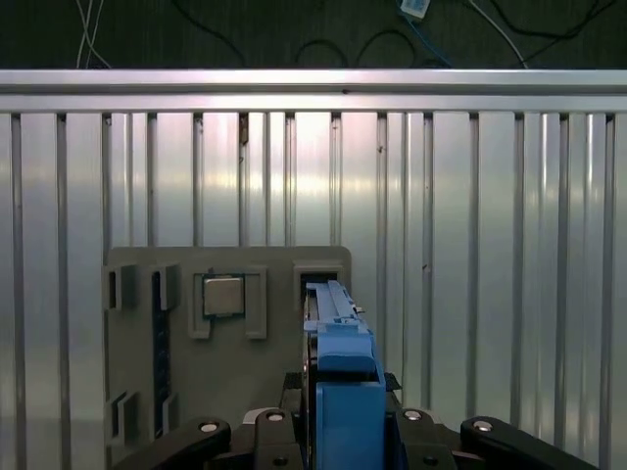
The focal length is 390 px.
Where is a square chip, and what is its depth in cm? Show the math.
Pixel: (224, 297)
Edge pixels: (204, 296), (243, 296)
Size in pixels = 243 − 204 = 39 px
Physical size ≈ 3.2 cm
Depth = focal length × physical size / size in pixels = 390 × 3.2 / 39 = 32.0 cm
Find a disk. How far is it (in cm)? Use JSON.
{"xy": [341, 343], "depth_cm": 12.4}
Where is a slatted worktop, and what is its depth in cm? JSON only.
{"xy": [491, 245], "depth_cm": 33.7}
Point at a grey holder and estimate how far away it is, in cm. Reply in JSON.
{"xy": [137, 372], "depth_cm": 33.2}
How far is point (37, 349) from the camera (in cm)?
33.9
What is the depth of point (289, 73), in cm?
33.3
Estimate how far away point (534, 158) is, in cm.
33.5
